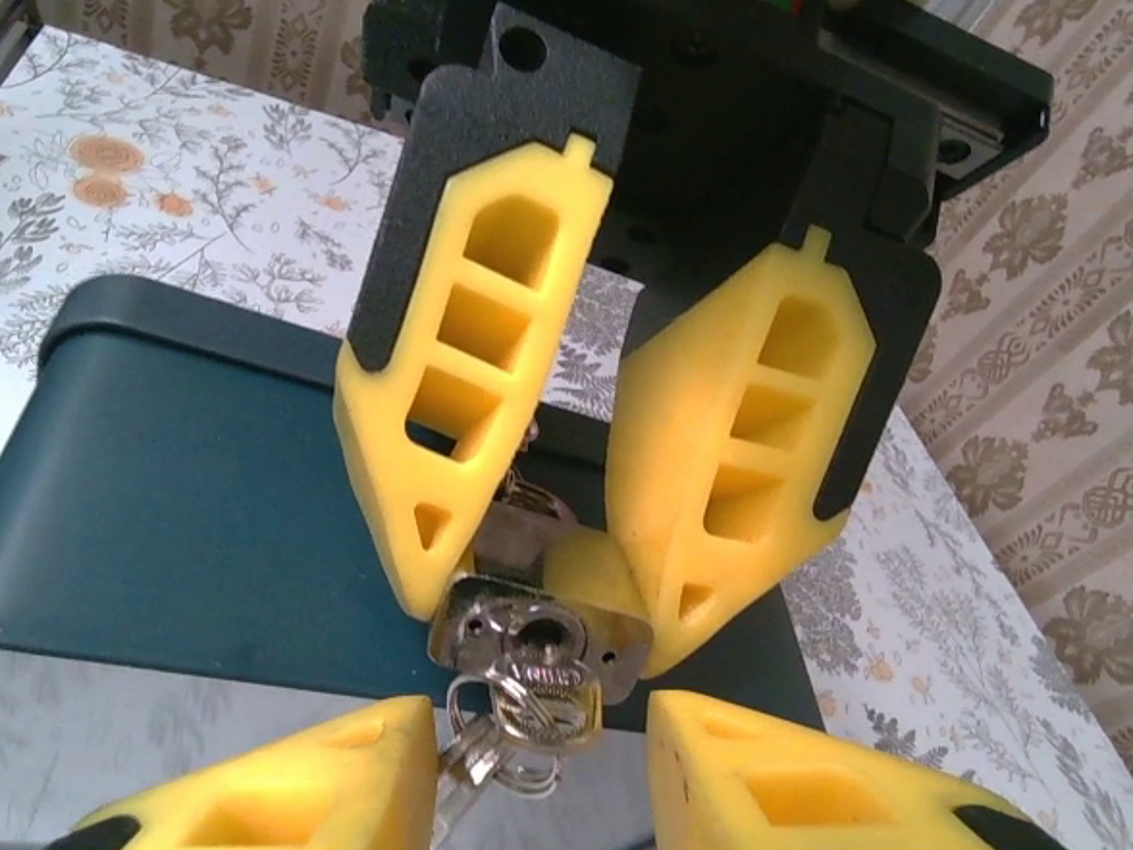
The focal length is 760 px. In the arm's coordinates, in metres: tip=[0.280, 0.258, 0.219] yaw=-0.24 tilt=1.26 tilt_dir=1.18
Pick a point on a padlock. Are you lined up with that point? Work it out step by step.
Padlock: pixel (550, 706)
Where the gripper would land, going straight down: (543, 729)
Gap right in the image ≈ 0.001 m
Gap up in the image ≈ 0.003 m
Image right, in the arm's axes = (cos(yaw), sin(yaw)) = (cos(-0.24), sin(-0.24)) = (0.971, -0.238)
Image up, in the arm's axes = (-sin(yaw), cos(yaw)) = (0.238, 0.971)
Move = gap right × image right + gap up × image up = 0.001 × (0.971, -0.238) + 0.003 × (0.238, 0.971) = (0.002, 0.003) m
Target = tip + move = (0.280, 0.258) + (0.002, 0.003) = (0.282, 0.261) m
Length of the move = √(0.002² + 0.003²) = 0.004 m
Lined up (within 0.02 m)? 0.004 < 0.02, so yes
